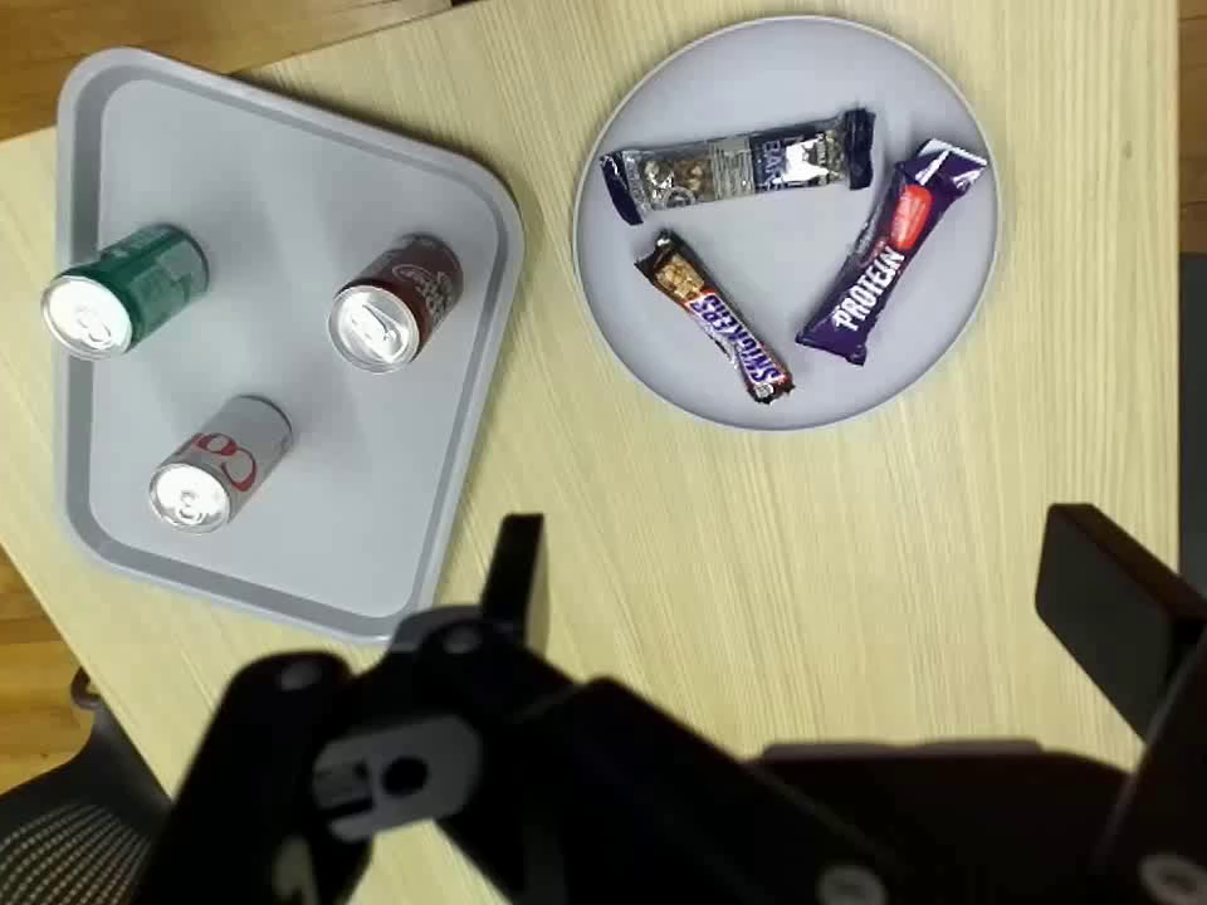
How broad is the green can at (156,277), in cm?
About 5.7cm.
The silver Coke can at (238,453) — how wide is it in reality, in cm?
About 5.2cm.
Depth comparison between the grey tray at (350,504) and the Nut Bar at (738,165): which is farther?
The grey tray.
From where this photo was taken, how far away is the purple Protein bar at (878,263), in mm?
About 562mm.
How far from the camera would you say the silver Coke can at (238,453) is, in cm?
About 60.5cm.
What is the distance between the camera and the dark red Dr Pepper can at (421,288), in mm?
About 544mm.
